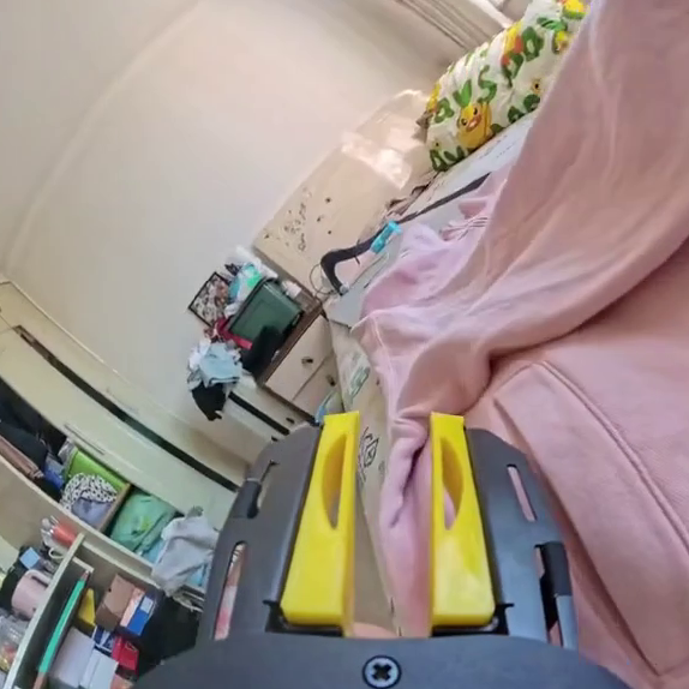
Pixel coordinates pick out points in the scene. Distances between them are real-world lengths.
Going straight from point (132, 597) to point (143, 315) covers 2139 mm.
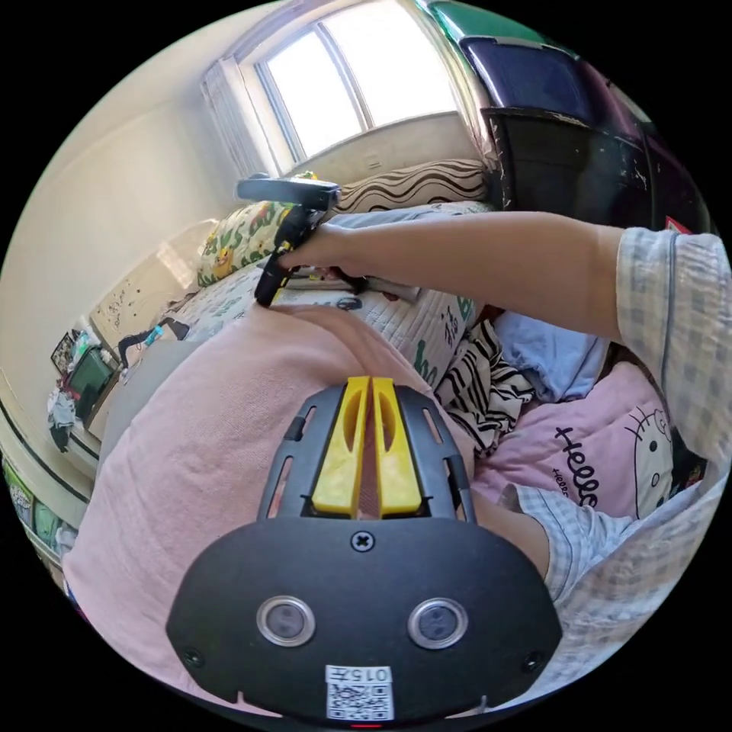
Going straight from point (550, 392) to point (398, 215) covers 566 mm.
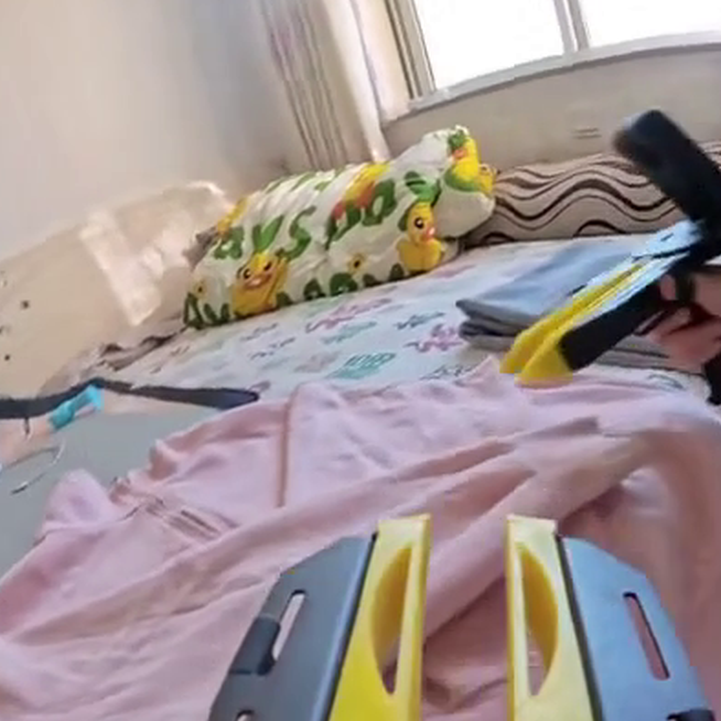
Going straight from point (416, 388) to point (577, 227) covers 1202 mm.
